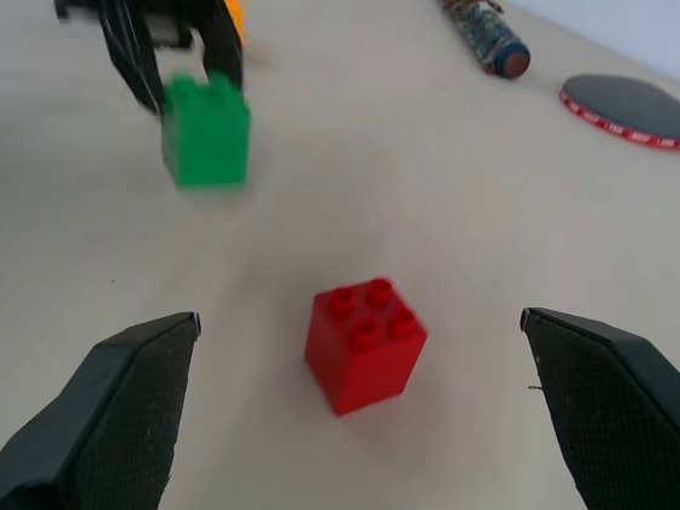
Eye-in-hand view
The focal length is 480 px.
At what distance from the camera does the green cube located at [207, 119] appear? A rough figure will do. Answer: Roughly 21 cm from the viewpoint.
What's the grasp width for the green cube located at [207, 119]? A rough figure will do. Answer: I'd estimate 4 cm.
